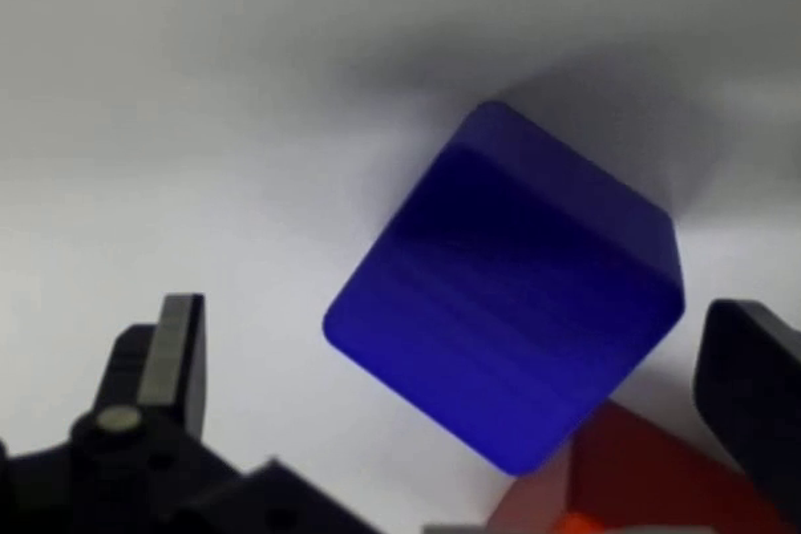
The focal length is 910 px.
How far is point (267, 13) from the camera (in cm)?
21.5
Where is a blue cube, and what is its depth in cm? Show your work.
Position in the image: (506, 304)
Opposite edges: (401, 207), (627, 373)
Apparent size = sqrt((627 - 401)**2 + (373 - 207)**2) = 280 px
True size ~ 4.9 cm
Depth = focal length * true size / apparent size = 910 * 4.9 / 280 = 15.9 cm
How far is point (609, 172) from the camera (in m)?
0.199
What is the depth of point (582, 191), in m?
0.171
